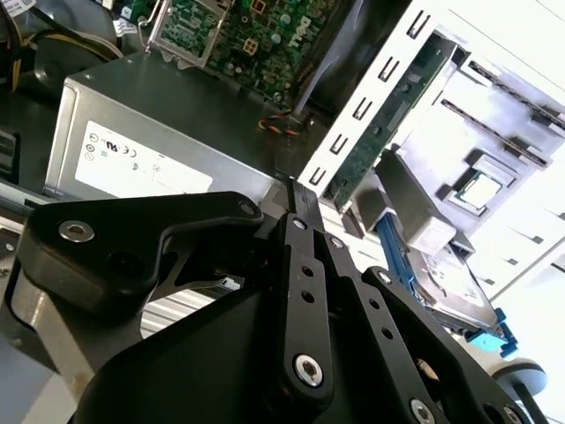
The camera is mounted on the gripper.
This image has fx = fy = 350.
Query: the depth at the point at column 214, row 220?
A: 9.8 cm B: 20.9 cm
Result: A
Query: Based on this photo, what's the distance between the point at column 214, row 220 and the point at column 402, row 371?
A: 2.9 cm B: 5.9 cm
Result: B
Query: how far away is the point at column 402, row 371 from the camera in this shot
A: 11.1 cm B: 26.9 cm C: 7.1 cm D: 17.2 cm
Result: C
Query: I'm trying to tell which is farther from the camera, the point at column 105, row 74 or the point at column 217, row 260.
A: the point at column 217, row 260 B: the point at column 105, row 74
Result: B
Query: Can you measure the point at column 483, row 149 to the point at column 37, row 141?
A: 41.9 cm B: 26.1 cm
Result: A
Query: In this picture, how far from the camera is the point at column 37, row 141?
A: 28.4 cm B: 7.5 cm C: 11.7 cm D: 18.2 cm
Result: A
